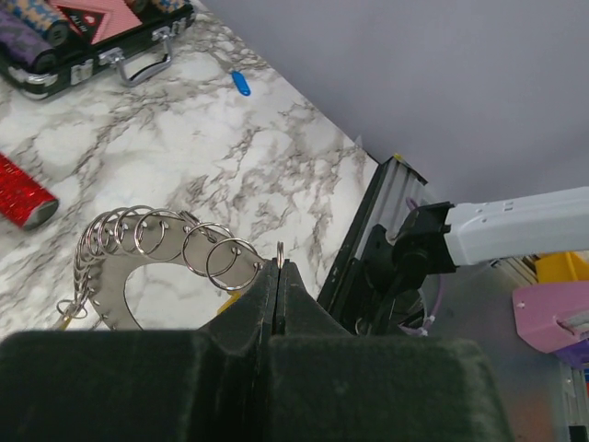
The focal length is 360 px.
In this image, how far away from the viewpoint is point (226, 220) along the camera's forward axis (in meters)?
0.443

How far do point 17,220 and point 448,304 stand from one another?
59.4 centimetres

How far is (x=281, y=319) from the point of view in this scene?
0.086 metres

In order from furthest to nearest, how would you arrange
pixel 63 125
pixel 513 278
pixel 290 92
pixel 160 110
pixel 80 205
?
pixel 513 278 > pixel 290 92 > pixel 160 110 > pixel 63 125 > pixel 80 205

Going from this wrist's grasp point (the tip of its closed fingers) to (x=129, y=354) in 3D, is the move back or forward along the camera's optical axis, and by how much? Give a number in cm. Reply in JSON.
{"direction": "back", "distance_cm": 11.7}

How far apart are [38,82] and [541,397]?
866mm

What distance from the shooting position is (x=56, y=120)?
383 millimetres

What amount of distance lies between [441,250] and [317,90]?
42.1 cm

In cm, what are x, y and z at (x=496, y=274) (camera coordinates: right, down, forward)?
(41.3, 10.3, 74.1)

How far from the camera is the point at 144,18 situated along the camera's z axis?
0.491 meters

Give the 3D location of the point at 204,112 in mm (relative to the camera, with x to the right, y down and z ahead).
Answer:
(-130, -158, 507)

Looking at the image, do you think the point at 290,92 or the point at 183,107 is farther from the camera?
the point at 290,92

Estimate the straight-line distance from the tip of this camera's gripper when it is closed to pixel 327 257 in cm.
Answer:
36.4

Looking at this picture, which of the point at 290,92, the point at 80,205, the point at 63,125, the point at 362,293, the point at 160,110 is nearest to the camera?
the point at 80,205

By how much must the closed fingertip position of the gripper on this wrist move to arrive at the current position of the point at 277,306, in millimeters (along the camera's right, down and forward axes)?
(1, 3, -52)

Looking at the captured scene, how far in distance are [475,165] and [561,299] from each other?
0.952 ft

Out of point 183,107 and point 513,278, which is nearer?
point 183,107

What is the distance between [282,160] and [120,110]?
0.747ft

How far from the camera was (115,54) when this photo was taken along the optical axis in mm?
422

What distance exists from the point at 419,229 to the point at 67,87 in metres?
0.438

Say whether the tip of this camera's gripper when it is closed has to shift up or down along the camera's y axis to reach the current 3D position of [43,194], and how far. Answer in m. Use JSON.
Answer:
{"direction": "up", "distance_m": 0.045}

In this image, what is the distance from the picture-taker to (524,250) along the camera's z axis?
0.373 metres

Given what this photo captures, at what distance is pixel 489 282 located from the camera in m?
0.711

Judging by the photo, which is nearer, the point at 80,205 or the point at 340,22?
the point at 80,205

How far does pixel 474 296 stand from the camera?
65.8 centimetres

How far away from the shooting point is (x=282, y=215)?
1.631ft

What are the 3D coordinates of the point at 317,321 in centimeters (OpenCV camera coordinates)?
(0.5, 2.3, 8.6)
